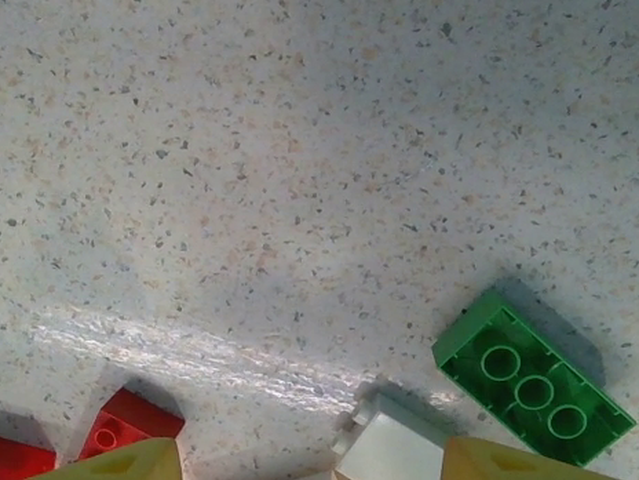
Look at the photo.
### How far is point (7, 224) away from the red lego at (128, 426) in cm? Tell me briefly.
approx 9.6 cm

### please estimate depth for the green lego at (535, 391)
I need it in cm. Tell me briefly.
Estimated at 18.9 cm.

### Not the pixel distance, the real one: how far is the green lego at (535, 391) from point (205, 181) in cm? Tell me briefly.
Close to 14.1 cm.

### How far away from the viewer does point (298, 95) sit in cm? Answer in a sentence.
That's 19.5 cm.

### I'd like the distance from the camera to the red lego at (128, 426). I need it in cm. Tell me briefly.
20.6 cm.

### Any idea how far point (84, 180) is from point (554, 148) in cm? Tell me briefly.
Just about 17.4 cm.

